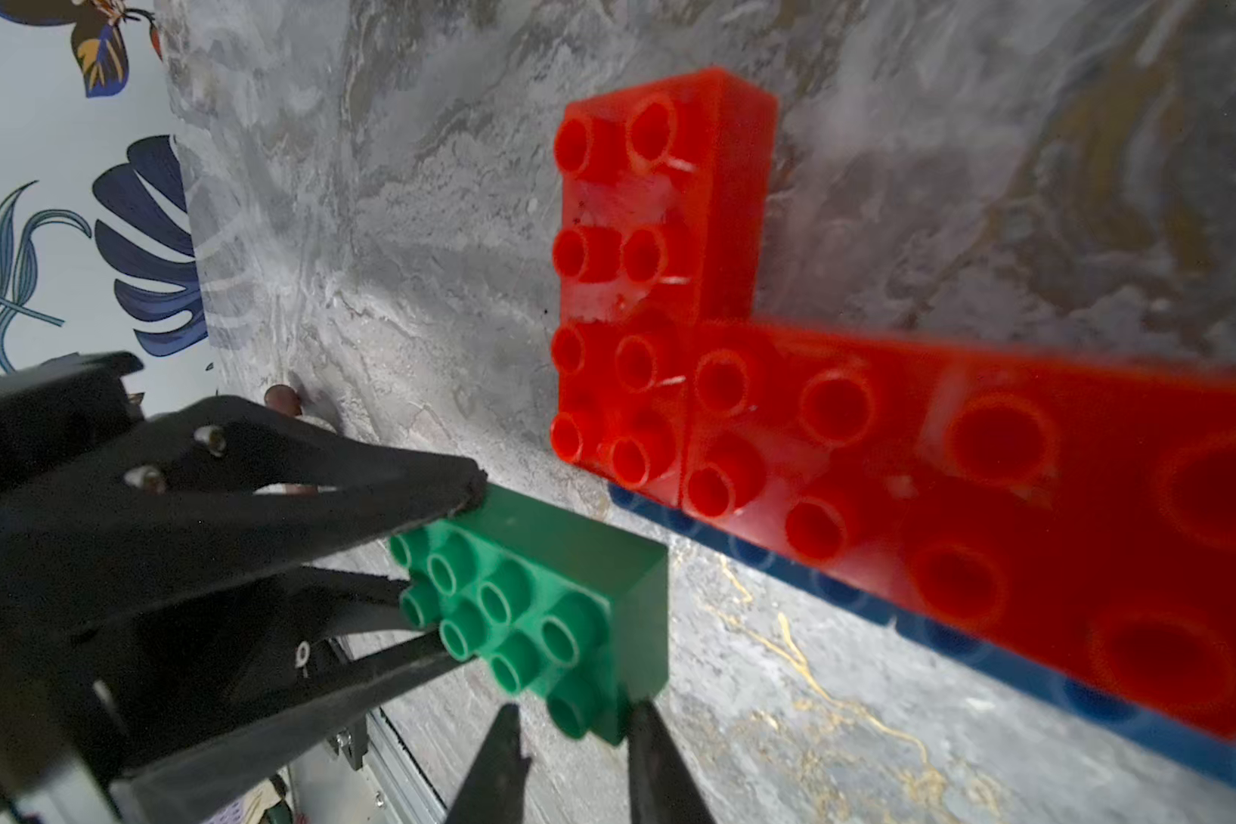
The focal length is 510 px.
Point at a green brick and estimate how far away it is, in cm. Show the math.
Position in the image: (544, 590)
Edge pixels: (443, 520), (667, 676)
Span in the image = √((667 − 443)² + (676 − 520)²) = 273 px
Actual span ≈ 5.8 cm
Depth = focal length × actual span / span in the image = 510 × 5.8 / 273 = 10.8 cm
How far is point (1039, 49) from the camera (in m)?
0.075
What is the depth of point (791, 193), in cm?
10.2
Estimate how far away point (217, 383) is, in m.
0.531
